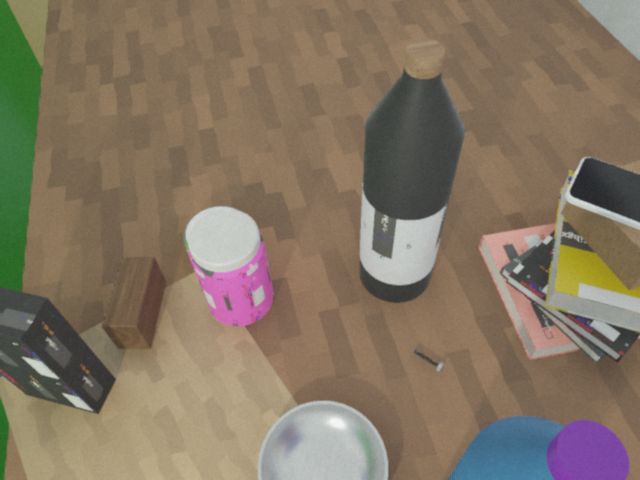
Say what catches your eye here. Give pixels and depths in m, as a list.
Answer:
- bottle (408,176): 0.471 m
- block (135,303): 0.588 m

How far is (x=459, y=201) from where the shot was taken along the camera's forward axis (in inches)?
28.87

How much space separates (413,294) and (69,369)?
37.1 cm

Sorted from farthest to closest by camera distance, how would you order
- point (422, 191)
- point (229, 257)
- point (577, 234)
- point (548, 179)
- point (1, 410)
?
point (1, 410), point (548, 179), point (577, 234), point (229, 257), point (422, 191)

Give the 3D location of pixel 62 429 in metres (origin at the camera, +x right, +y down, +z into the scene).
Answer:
(-0.268, 0.197, 0.564)

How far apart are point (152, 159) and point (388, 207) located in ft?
1.429

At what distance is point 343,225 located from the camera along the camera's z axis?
71.5cm

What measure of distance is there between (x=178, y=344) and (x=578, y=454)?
0.471m

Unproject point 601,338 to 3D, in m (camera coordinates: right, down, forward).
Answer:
(0.285, 0.100, 0.548)

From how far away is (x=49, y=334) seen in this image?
468 mm

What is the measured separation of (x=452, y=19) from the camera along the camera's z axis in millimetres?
997

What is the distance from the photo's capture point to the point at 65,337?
0.491 metres

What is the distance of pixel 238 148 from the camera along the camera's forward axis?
0.810 metres

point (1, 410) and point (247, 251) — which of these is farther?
point (1, 410)

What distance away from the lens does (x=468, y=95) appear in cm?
86.6

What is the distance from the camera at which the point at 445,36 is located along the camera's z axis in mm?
966

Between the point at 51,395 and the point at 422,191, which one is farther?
the point at 51,395

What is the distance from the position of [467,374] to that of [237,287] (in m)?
0.264
